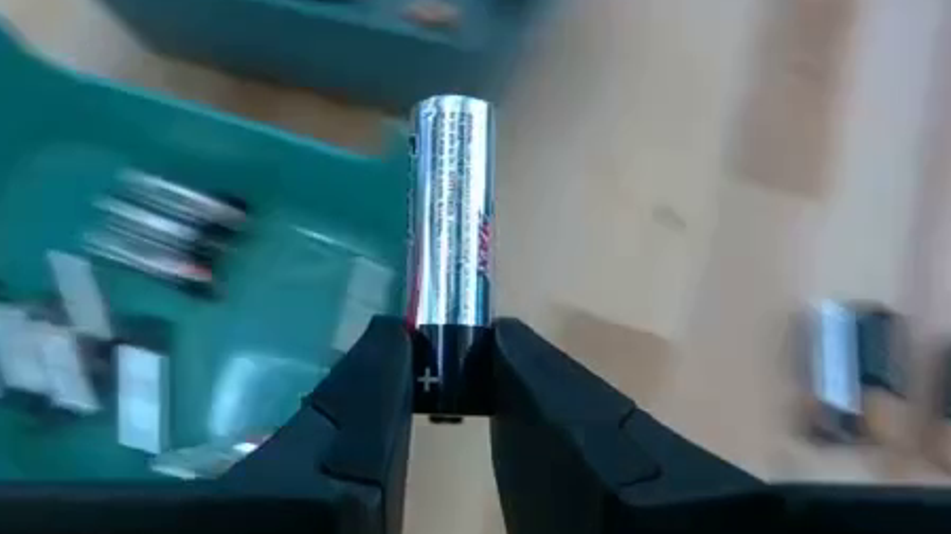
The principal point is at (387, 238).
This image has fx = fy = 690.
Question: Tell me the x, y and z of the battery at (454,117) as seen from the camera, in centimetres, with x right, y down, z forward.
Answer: 1.0, -1.8, 10.4

